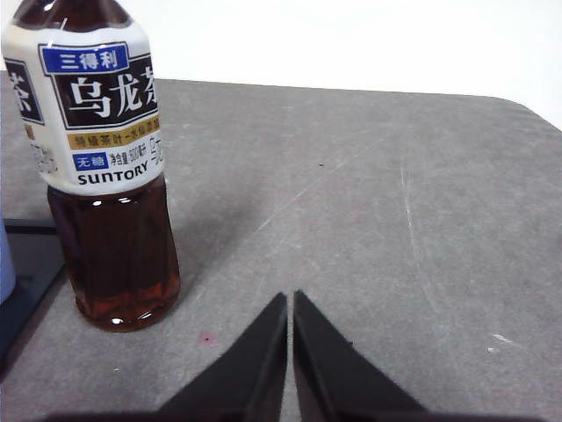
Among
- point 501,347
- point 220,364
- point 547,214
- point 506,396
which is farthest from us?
point 547,214

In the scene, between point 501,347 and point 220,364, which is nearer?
point 220,364

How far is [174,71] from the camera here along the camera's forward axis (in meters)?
0.672

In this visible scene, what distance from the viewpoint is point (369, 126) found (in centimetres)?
56.6

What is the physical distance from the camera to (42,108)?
0.561ft

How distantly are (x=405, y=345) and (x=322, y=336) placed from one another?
0.596 feet

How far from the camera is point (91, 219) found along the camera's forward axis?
20.2 centimetres

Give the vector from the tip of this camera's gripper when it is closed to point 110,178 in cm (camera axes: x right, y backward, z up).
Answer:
(-8.6, -6.8, 4.4)

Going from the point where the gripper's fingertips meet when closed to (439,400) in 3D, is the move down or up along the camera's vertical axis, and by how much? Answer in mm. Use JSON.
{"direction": "down", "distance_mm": 77}

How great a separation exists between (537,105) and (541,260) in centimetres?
49.6

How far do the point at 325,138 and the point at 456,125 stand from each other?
0.714ft

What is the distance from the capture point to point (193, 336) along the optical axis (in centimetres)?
24.8

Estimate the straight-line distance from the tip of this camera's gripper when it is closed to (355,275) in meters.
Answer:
0.188

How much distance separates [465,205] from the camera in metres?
0.399

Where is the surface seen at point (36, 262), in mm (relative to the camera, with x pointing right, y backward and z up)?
(-182, -288, -38)

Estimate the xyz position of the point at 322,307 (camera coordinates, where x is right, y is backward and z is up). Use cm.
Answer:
(2.4, -27.4, -6.8)

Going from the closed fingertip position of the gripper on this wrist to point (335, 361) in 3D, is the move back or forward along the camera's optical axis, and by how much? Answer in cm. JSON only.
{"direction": "back", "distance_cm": 4.2}

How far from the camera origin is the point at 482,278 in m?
0.309

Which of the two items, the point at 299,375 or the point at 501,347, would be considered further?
the point at 501,347

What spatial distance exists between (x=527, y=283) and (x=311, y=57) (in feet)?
1.616

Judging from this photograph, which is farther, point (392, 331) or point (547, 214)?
point (547, 214)

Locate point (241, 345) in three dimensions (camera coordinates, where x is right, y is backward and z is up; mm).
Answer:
(-11, -89, -30)

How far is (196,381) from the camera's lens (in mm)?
76

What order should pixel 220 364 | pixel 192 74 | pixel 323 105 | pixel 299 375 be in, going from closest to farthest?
pixel 220 364, pixel 299 375, pixel 323 105, pixel 192 74

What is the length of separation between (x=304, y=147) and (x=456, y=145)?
0.205m

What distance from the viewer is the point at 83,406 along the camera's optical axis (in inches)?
8.16

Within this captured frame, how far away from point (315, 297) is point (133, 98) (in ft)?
0.580
